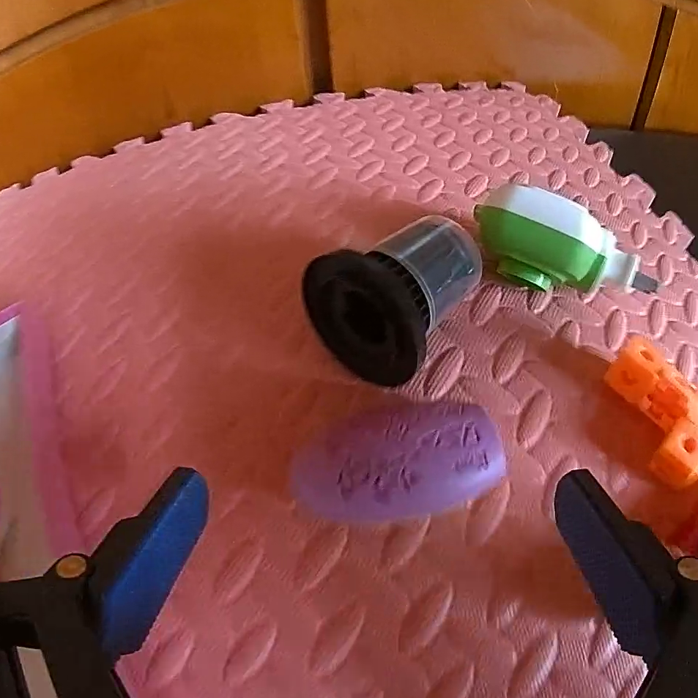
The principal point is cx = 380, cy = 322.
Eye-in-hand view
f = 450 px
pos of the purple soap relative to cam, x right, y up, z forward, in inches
(0.2, -1.5, 5.5)
